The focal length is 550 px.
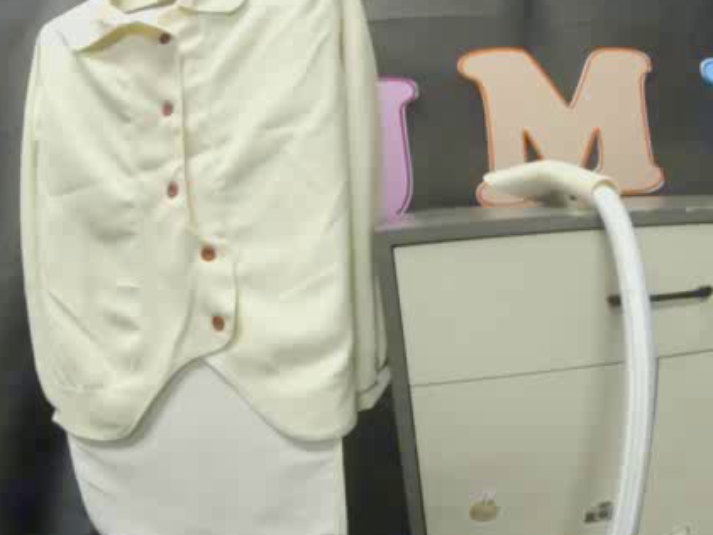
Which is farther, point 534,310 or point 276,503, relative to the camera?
point 276,503

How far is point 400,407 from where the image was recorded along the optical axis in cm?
50.8

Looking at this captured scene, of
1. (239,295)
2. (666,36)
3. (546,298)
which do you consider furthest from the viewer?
(666,36)

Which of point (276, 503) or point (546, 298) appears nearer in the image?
point (546, 298)

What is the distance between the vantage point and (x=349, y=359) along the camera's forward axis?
52.0 cm

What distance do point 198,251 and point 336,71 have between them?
0.815 feet

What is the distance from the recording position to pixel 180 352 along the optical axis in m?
0.537

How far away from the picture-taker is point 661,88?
33.28 inches

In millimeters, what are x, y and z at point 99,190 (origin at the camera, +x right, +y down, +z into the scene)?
(-281, -106, 560)

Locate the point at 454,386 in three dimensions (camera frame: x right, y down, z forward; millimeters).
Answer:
(92, 127, 501)

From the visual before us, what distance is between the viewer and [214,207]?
0.535 metres

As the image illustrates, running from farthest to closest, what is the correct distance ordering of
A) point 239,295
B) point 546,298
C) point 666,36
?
1. point 666,36
2. point 239,295
3. point 546,298

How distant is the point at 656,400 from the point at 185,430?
0.496 meters

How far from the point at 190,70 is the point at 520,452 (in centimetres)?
57.4

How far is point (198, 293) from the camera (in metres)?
0.536

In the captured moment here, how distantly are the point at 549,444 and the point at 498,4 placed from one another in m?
0.826

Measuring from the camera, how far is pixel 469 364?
1.630 feet

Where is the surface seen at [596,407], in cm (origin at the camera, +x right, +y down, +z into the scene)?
(23.9, 15.4, 49.7)

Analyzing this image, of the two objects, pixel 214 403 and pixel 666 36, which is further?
pixel 666 36

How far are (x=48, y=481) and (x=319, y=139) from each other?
2.170ft

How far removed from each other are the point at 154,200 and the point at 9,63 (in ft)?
1.767

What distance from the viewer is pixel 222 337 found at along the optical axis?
52.6cm

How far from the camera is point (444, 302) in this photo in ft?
1.599
